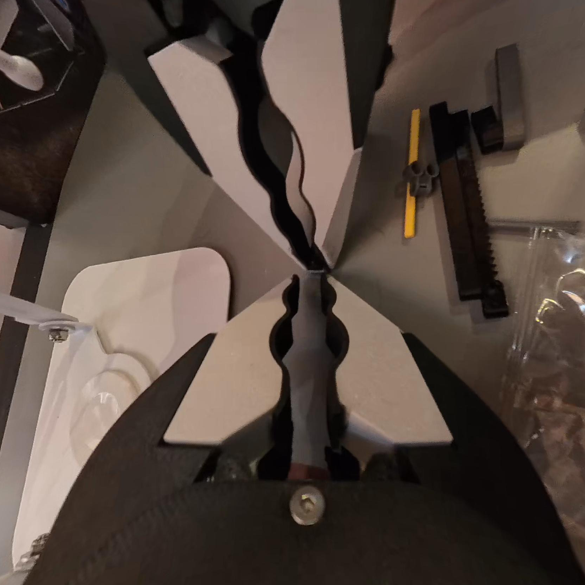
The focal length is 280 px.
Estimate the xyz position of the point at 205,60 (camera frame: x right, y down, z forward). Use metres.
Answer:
(-0.027, -0.072, 0.096)

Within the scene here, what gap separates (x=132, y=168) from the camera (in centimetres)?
26.1

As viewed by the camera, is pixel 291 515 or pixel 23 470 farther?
pixel 23 470

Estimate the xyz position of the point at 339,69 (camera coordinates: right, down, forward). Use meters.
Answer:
(0.014, -0.064, 0.086)

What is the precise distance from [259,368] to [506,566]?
6.2cm

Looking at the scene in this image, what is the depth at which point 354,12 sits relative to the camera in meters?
0.077

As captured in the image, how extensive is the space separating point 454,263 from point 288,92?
0.306 feet

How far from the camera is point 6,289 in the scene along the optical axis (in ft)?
1.002

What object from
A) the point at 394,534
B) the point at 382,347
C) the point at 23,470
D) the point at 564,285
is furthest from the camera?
the point at 23,470

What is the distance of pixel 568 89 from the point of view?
0.414 feet

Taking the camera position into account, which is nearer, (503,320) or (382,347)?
(382,347)

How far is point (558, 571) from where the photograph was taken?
0.040 meters

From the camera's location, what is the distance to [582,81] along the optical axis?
124 millimetres

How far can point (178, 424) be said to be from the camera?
0.219ft

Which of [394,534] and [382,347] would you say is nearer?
[394,534]

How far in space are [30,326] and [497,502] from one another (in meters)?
0.352

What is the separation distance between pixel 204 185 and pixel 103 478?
0.648 feet

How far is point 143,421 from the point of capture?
0.223 ft

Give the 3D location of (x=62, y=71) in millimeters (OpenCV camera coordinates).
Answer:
(-216, -208, 299)

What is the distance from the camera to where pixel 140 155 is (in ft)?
0.857

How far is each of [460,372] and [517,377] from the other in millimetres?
20

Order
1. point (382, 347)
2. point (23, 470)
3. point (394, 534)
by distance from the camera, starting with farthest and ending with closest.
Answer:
point (23, 470) > point (382, 347) > point (394, 534)

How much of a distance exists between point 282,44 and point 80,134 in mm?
326
